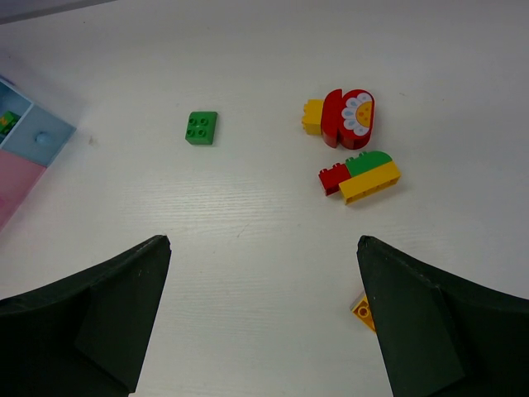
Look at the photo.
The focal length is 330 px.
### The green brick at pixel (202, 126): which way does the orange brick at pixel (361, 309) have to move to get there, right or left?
Left

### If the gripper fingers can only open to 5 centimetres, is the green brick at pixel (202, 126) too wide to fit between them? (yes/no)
No

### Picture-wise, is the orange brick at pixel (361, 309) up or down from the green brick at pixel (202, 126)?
Down

